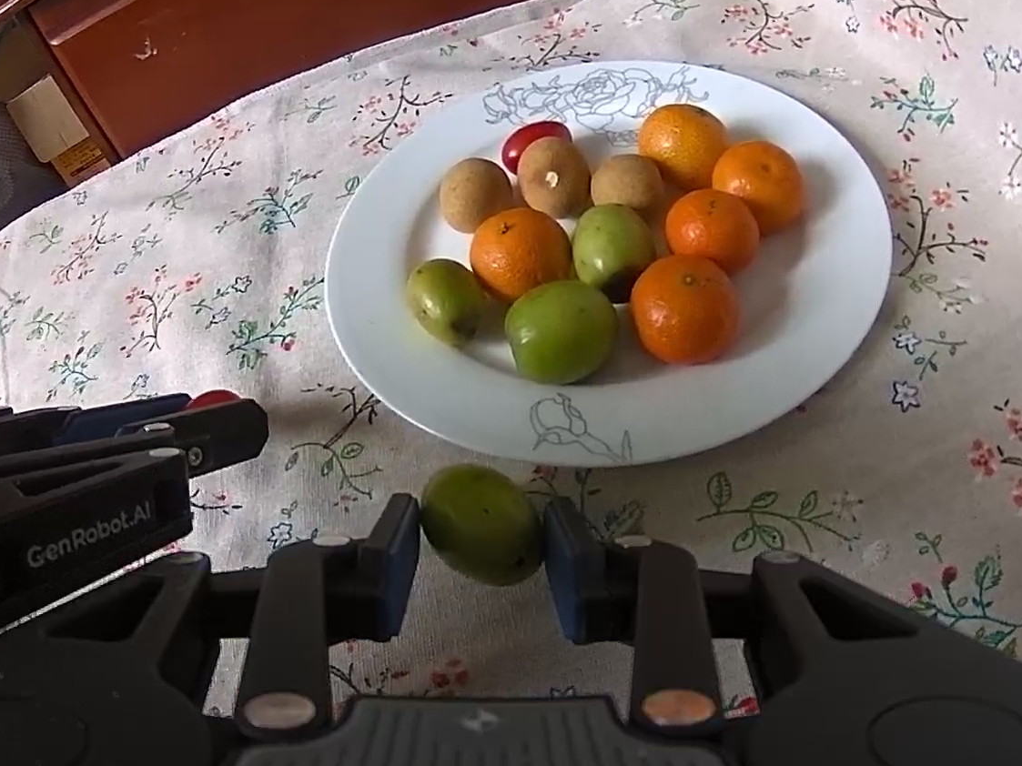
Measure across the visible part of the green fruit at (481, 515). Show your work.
Actual size ~ 2.5 cm
Edge pixels: (481, 466), (481, 582)
Size in the image = 582 - 466 = 116 px
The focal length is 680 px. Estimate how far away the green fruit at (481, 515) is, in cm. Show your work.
Distance = focal length * actual size / size in the image = 680 * 2.5 / 116 = 14.7 cm
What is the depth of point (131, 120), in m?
0.38
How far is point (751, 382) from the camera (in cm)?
17.7
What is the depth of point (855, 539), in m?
0.15
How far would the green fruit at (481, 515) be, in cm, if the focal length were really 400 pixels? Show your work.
Distance = focal length * actual size / size in the image = 400 * 2.5 / 116 = 8.6 cm
